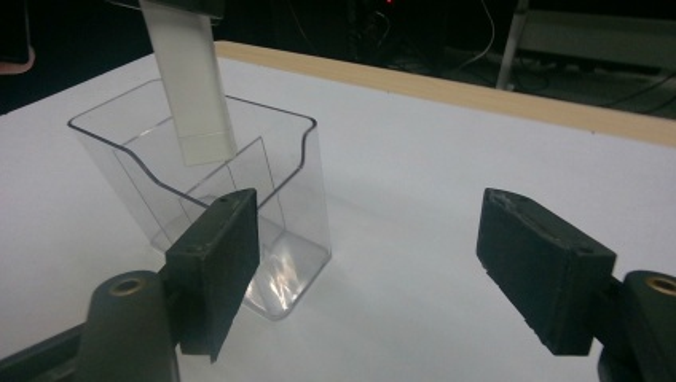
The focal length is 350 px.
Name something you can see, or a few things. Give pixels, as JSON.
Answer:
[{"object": "clear plastic holder", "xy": [262, 207]}]

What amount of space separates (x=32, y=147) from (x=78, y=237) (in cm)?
18.3

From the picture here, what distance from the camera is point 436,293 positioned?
0.674ft

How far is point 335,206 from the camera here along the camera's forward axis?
266 mm

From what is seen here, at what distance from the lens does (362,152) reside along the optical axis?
0.31 meters

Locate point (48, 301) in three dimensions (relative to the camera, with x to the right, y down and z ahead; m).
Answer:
(-0.185, 0.071, 0.220)

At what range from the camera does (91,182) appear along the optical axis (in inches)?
12.26

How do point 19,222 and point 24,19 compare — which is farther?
point 19,222

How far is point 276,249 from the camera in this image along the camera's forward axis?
0.549ft

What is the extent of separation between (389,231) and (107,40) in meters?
0.62

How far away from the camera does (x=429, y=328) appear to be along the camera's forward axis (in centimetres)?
19.0

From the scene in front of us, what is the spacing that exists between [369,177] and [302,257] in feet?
0.37

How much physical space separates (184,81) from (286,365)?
14.6 cm

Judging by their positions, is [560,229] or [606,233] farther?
[606,233]

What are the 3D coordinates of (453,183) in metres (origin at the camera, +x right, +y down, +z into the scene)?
(0.092, -0.005, 0.273)

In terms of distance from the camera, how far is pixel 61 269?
23.8 cm

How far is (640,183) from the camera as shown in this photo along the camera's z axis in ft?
0.84

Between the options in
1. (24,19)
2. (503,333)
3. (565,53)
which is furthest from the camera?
(565,53)
